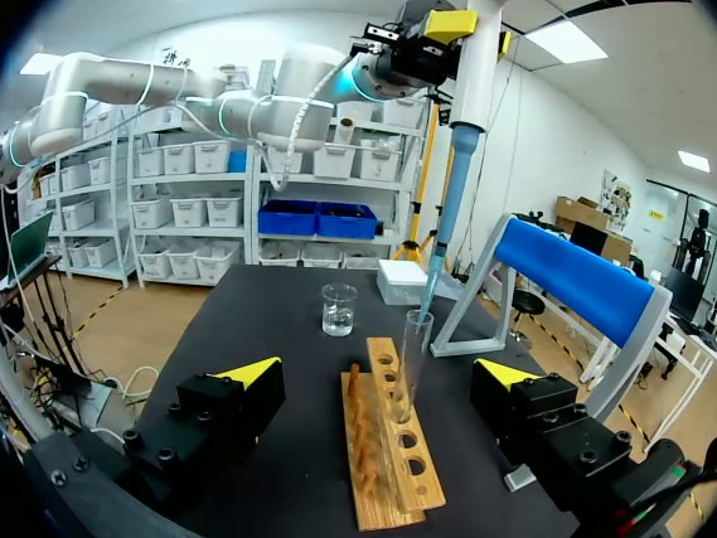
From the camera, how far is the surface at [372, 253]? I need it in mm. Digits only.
2400
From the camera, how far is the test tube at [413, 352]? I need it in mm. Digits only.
196
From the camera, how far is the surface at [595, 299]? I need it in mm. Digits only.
194
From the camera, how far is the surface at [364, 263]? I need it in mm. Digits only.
2232
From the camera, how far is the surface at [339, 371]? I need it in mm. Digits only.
407
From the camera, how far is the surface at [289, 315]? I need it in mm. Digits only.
537
